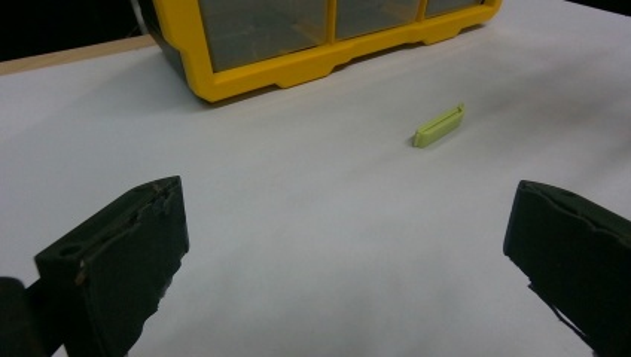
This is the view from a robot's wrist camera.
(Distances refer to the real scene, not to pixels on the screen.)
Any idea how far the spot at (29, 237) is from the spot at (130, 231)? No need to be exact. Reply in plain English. About 7 in apart.
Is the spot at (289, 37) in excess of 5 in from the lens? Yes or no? Yes
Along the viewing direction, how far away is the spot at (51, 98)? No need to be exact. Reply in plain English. Looks like 11 in.
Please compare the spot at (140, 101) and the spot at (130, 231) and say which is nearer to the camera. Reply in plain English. The spot at (130, 231) is nearer.
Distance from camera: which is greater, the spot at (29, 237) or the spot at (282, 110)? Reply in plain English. I think the spot at (282, 110).
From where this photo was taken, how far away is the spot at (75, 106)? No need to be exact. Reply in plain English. Roughly 11 in from the viewpoint.
